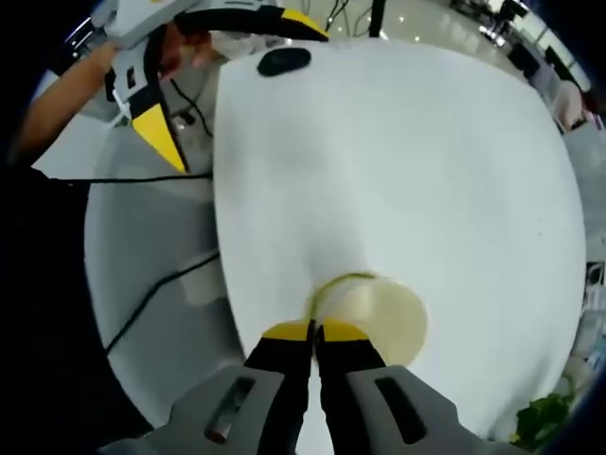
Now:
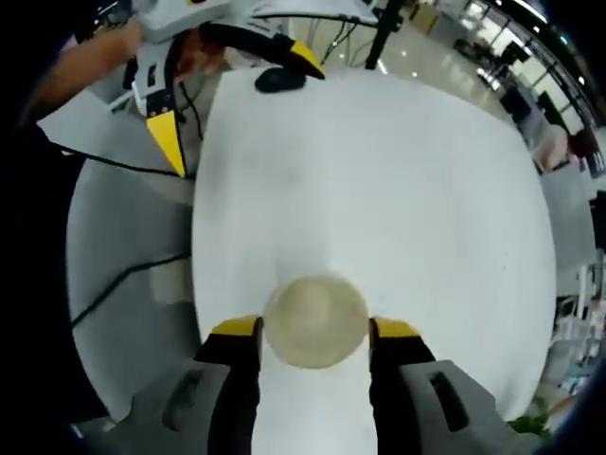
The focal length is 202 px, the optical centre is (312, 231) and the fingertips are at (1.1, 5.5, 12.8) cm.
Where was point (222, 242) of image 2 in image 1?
[251, 240]
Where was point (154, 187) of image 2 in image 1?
[170, 191]
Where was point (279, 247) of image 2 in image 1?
[310, 241]
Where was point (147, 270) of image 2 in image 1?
[177, 279]
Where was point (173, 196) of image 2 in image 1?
[192, 200]
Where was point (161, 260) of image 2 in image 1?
[191, 266]
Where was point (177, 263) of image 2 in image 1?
[207, 266]
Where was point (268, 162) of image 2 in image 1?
[286, 149]
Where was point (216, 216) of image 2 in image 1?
[238, 215]
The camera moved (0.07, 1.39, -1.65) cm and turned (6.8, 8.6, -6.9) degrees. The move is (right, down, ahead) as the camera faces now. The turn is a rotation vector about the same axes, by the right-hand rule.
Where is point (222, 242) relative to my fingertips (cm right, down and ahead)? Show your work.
Same point in image 1: (251, 240)
Lens distortion: too large to triangulate
Estimated depth ≈ 25.2 cm
Right of the camera ≈ -12.1 cm
Down from the camera ≈ 1.5 cm
From the fingertips = (right, down, depth) - fingertips = (-12.1, 1.5, 25.2) - (1.1, 5.5, 12.8) = (-13.2, -4.0, 12.4) cm
Between the fingers? no
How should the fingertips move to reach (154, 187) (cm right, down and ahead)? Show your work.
Same point in image 1: (170, 191)
Lens distortion: too large to triangulate
Estimated depth ≈ 21.0 cm
Right of the camera ≈ -21.8 cm
Down from the camera ≈ -6.1 cm
From the fingertips = (right, down, depth) - fingertips = (-21.8, -6.1, 21.0) - (1.1, 5.5, 12.8) = (-22.9, -11.6, 8.2) cm
Between the fingers? no
